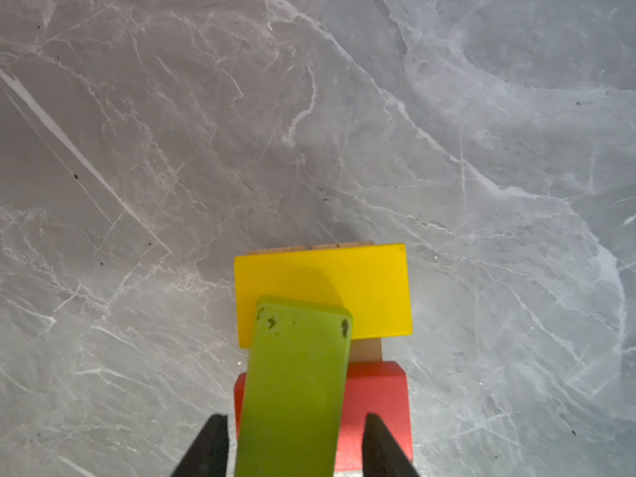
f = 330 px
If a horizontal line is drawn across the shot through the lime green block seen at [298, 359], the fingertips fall below it.
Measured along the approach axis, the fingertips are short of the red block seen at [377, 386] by 0.02m.
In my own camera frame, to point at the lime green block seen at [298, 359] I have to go up.
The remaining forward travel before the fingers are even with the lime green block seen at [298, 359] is 0.01m.
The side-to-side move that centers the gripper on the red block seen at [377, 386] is 0.03m right.
